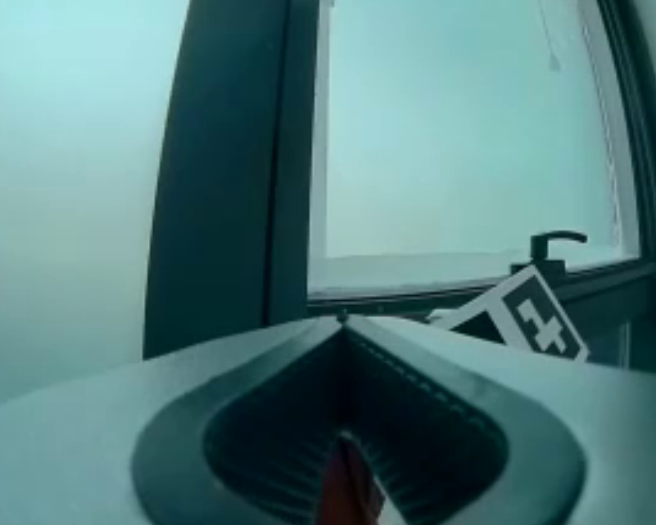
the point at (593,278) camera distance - 53.2 cm
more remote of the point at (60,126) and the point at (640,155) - the point at (640,155)
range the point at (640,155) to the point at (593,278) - 37.7 cm
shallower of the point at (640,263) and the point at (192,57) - the point at (192,57)
